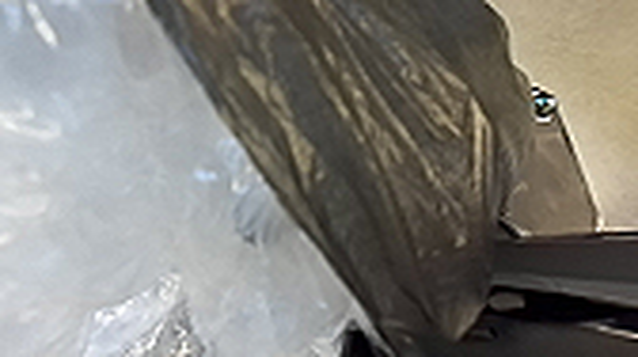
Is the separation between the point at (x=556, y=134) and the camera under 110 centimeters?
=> Yep
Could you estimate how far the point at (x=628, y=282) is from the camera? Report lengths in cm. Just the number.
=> 11.6
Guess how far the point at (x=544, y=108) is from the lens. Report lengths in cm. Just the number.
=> 60.4
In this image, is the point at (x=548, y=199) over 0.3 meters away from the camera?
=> Yep
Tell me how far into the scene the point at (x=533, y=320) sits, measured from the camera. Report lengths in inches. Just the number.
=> 5.5
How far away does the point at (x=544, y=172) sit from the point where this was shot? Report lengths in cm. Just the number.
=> 53.8
